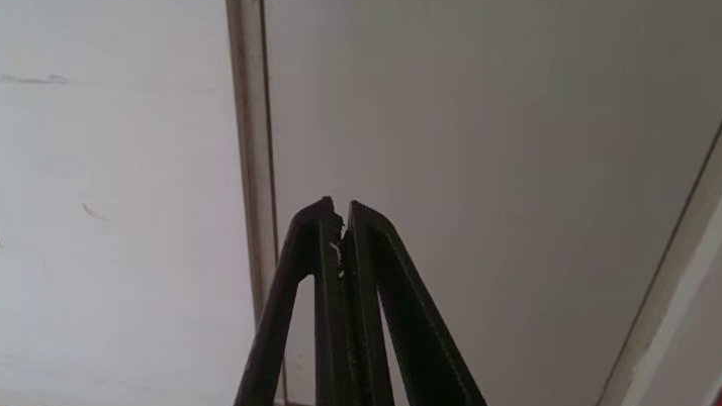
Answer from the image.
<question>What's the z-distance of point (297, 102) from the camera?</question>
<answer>78.6 cm</answer>
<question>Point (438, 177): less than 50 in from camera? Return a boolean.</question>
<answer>True</answer>
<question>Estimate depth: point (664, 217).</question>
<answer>82.4 cm</answer>
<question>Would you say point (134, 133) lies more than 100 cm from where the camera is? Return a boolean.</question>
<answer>False</answer>
